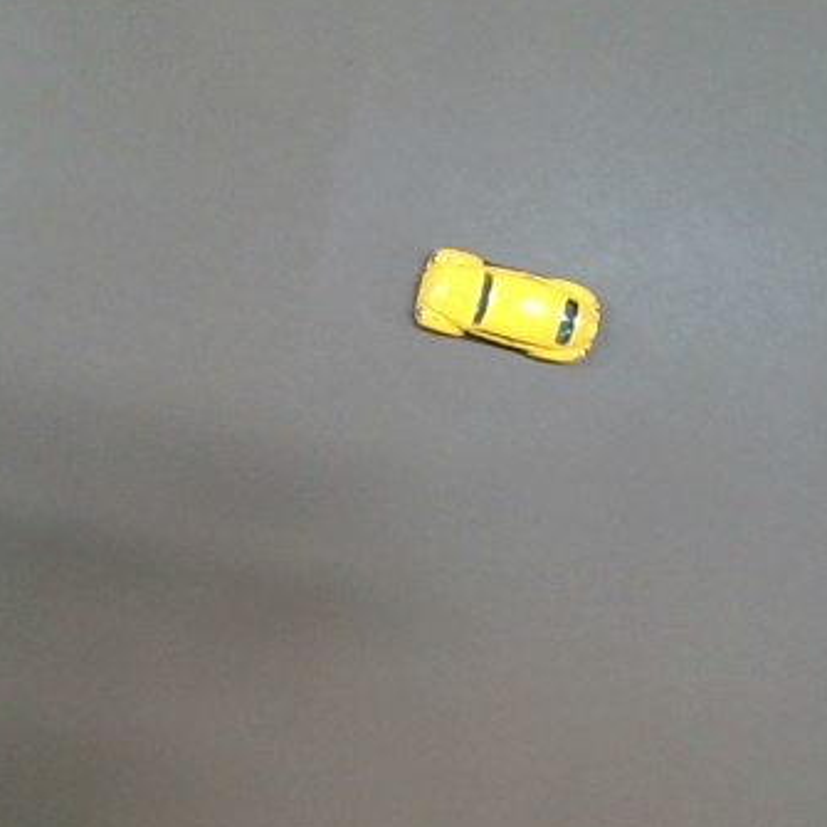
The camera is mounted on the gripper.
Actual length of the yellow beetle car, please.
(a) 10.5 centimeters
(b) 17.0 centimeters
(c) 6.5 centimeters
(a) 10.5 centimeters
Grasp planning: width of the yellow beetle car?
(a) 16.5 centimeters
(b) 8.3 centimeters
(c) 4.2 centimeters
(c) 4.2 centimeters
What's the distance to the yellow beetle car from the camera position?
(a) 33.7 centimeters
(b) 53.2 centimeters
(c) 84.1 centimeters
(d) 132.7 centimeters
(b) 53.2 centimeters
